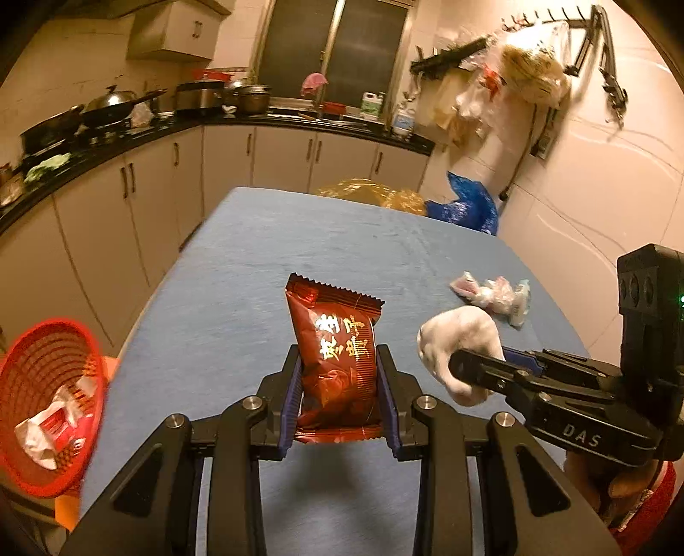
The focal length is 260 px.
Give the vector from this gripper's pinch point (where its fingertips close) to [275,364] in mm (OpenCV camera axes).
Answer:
(-56, 35, 88)

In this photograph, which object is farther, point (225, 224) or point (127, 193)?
point (127, 193)

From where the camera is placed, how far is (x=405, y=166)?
1.47 m

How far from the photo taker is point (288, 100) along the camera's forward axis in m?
1.63

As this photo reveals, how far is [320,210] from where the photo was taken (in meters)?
0.48

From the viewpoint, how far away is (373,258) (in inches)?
15.36

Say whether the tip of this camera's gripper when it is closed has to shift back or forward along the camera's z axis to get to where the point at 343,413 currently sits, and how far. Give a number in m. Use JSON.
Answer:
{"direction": "back", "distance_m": 0.032}

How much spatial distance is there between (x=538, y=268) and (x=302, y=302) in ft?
2.55

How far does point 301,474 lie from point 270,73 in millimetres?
2276

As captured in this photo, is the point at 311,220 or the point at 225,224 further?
the point at 311,220

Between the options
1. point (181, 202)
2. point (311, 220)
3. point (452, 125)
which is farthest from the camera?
point (181, 202)

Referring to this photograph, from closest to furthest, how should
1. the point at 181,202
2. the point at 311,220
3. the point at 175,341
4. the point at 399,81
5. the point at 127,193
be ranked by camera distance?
the point at 175,341
the point at 311,220
the point at 127,193
the point at 181,202
the point at 399,81

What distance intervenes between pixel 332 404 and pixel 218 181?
172.6cm

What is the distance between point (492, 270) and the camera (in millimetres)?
455

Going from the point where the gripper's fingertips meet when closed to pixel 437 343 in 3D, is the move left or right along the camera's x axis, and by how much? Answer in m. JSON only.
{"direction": "right", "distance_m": 0.062}

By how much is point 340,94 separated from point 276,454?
2.20 metres

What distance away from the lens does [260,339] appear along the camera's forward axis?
0.773 feet

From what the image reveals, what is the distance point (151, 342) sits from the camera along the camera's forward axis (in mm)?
196

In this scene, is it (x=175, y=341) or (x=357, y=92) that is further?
(x=357, y=92)

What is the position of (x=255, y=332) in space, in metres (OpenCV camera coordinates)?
(-0.081, 0.046, 0.240)

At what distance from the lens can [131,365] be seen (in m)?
0.17

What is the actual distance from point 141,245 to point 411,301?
1.18 m

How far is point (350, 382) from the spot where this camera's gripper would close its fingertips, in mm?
31

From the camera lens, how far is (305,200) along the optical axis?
0.51m

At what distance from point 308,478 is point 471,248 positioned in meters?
0.52

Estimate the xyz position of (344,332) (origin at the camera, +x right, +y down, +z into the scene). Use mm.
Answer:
(2, 20, 109)

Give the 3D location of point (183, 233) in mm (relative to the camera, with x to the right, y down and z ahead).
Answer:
(-946, -305, 1365)
